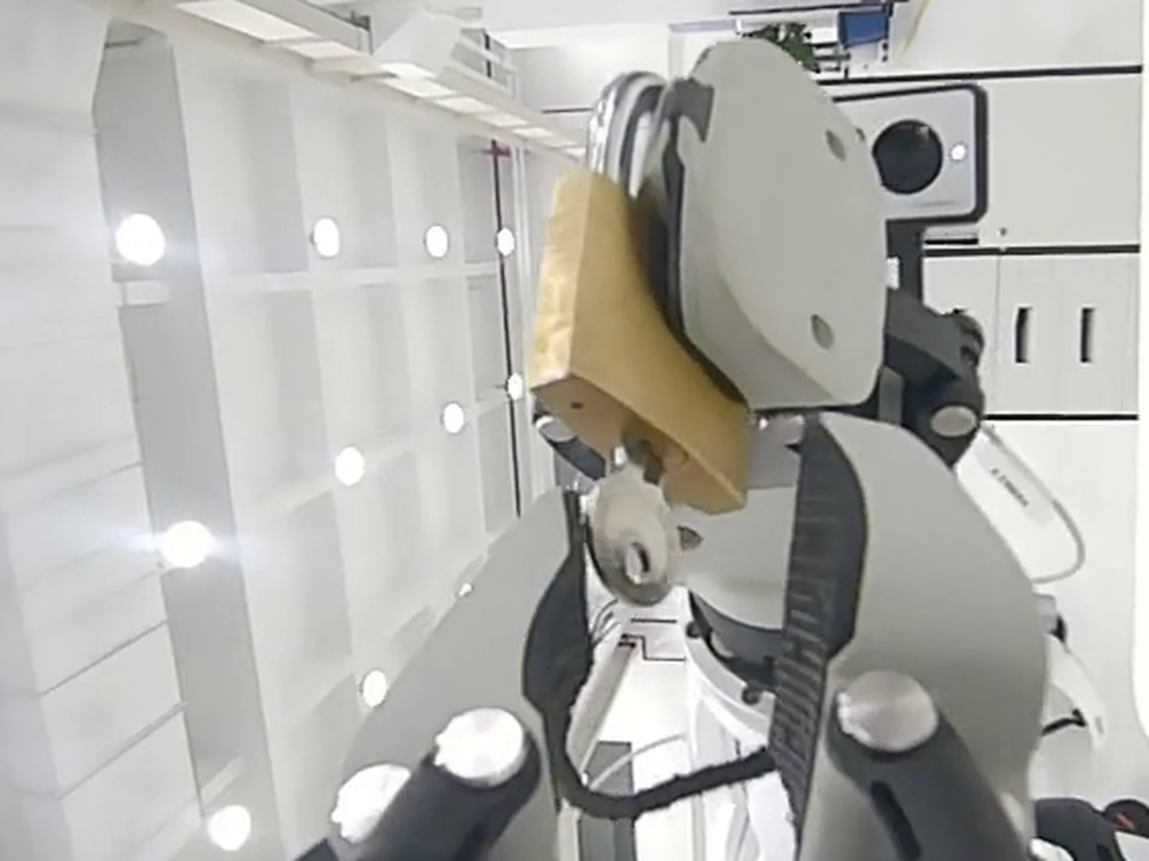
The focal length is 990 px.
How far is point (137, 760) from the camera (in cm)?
393.5
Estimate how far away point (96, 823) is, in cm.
372.7
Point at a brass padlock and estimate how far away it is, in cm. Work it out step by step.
Location: (613, 374)
Opposite edges: (546, 238), (700, 509)
Span in pixels = sqrt((700 - 546)**2 + (509 - 238)**2) = 312 px
Physical span ~ 4.3 cm
Distance from the camera = focal length * physical span / span in pixels = 990 * 4.3 / 312 = 13.6 cm
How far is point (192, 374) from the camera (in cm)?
423.6
